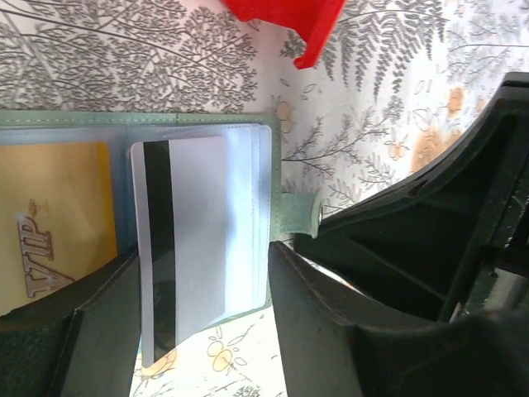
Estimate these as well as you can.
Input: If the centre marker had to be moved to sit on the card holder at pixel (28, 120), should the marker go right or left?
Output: left
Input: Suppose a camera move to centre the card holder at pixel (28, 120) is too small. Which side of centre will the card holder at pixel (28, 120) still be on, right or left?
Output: left
